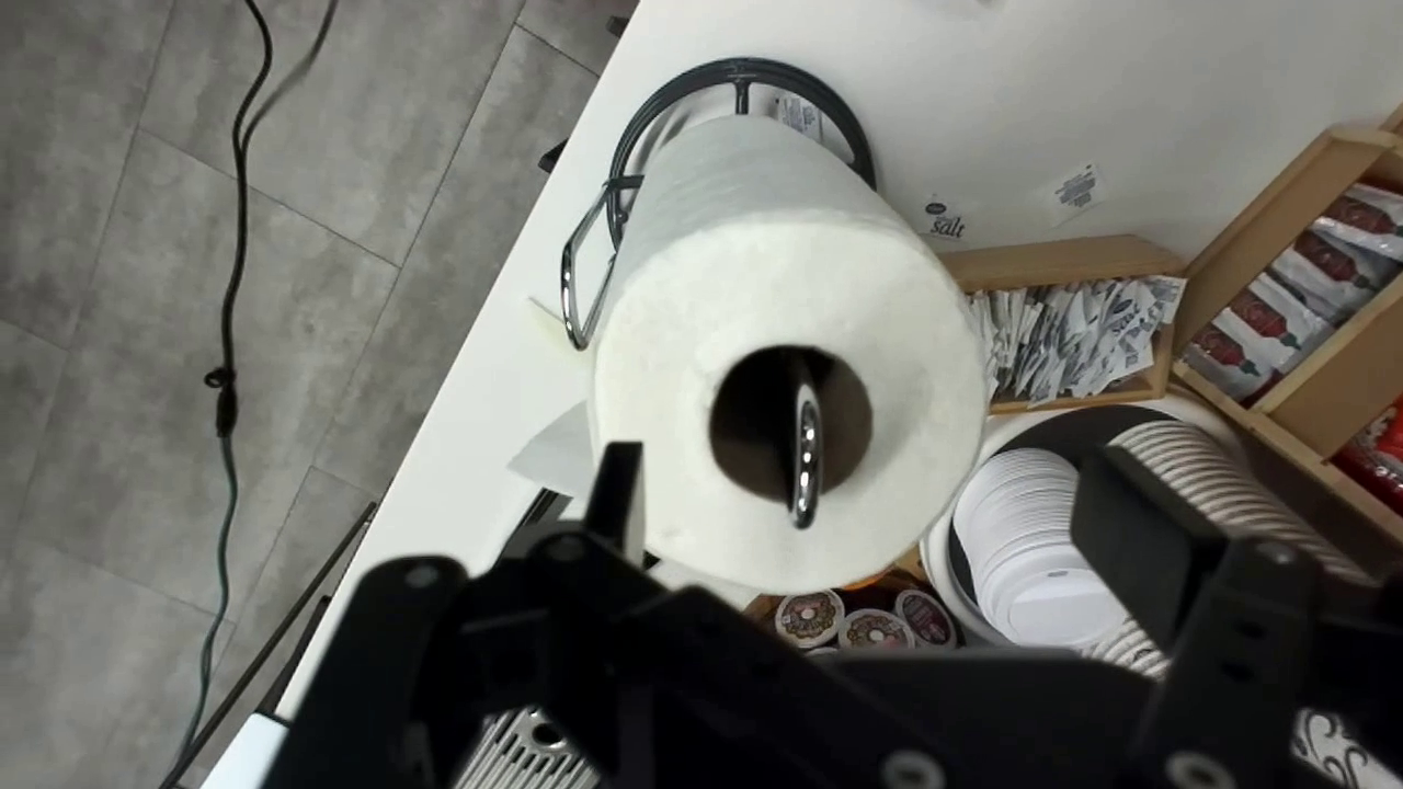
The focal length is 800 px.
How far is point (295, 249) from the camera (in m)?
1.391
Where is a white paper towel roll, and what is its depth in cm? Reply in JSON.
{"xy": [772, 259], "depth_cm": 18.7}
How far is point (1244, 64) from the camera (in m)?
0.470
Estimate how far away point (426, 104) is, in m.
1.295
